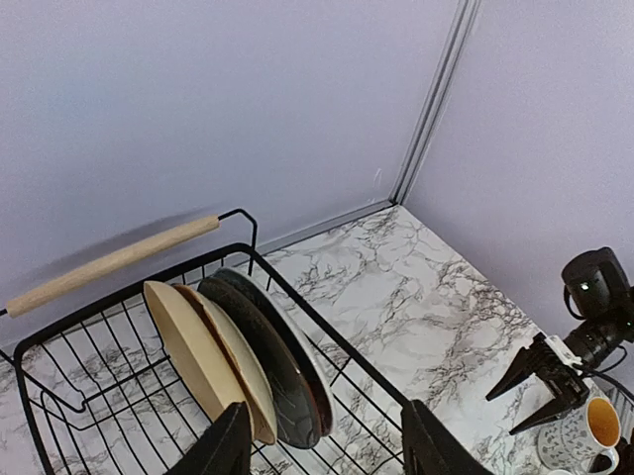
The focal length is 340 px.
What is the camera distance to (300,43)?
40.9 centimetres

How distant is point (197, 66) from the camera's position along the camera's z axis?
34.5cm

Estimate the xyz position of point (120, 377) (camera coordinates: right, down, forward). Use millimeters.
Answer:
(-281, 184, 381)

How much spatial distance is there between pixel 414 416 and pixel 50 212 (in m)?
0.448

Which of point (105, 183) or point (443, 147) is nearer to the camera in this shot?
point (105, 183)

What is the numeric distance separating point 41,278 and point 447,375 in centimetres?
63.6

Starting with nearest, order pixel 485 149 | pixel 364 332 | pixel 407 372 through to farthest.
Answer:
1. pixel 407 372
2. pixel 364 332
3. pixel 485 149

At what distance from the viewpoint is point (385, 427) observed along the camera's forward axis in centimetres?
41.2

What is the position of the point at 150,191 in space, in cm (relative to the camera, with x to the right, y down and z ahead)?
(-23.5, -7.2, 41.1)

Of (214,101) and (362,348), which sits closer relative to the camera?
(214,101)

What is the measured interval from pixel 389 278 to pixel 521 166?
354 mm

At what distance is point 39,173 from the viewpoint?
0.287m

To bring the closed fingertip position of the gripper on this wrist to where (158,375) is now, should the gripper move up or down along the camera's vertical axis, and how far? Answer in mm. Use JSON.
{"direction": "down", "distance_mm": 127}

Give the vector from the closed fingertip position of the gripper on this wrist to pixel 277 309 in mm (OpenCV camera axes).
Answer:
(-38, 0, 178)

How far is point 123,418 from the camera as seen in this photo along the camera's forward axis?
341mm

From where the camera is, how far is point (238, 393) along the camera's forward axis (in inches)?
9.44

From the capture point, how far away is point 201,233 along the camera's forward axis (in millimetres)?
349

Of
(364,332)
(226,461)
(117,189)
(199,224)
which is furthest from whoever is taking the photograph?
(364,332)

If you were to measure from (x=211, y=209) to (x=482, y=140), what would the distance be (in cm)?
55.5

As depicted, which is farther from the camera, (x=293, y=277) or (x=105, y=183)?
(x=293, y=277)

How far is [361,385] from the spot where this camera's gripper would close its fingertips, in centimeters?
39.7

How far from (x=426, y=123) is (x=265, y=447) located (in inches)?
27.62

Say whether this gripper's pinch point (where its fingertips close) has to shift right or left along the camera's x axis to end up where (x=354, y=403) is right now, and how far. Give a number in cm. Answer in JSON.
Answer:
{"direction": "right", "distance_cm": 4.3}

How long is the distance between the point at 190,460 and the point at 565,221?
69.9 centimetres

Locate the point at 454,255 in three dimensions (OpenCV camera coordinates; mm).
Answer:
(296, 25, 717)

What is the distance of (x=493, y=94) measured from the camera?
1.886ft

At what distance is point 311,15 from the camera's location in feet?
1.267
